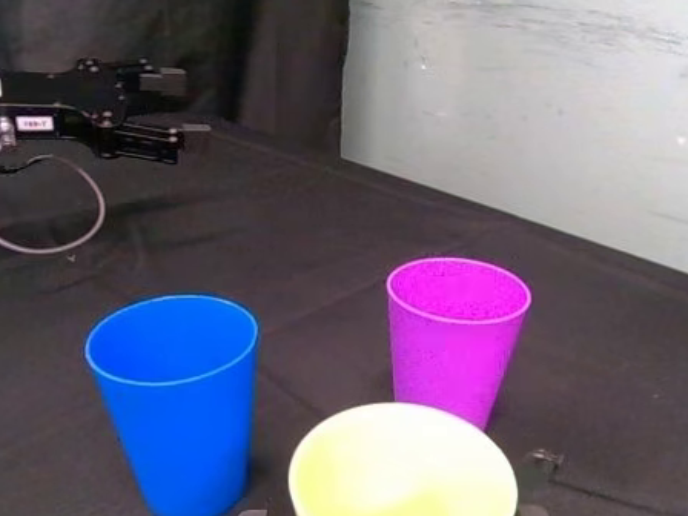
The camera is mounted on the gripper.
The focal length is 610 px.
What depth would a depth sensor at the camera report for the purple cup near (x=461, y=370)?
A. 26 cm
B. 39 cm
Answer: A
What depth would a depth sensor at the camera report for the white sticker near (x=25, y=122)?
A. 10 cm
B. 20 cm
C. 39 cm
Answer: C
How wide is the blue cup near (x=171, y=360) where the fingers would close on it?
A. 5 cm
B. 3 cm
C. 2 cm
Answer: A
